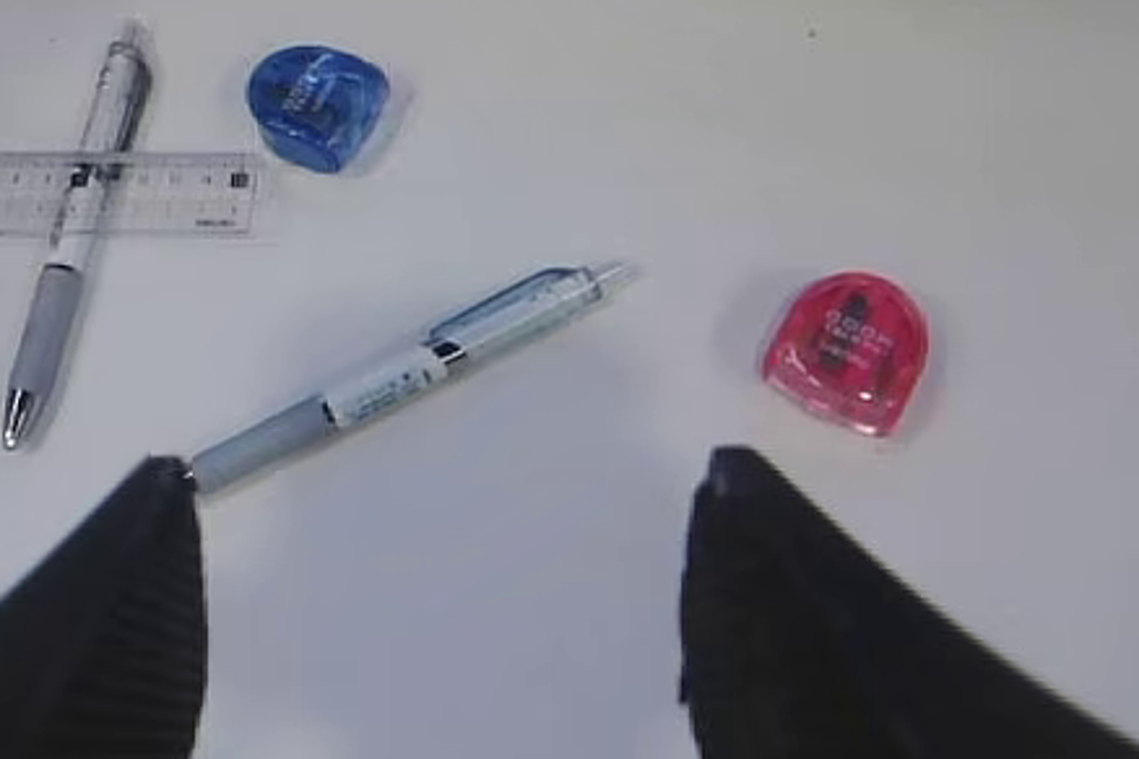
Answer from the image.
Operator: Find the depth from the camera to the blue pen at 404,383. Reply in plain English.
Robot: Estimated at 13.8 inches.
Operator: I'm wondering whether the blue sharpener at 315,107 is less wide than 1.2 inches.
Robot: no
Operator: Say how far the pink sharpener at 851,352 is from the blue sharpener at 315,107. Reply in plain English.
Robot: Close to 6.7 inches.
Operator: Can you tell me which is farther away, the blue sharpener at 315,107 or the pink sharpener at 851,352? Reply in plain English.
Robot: The blue sharpener, by depth.
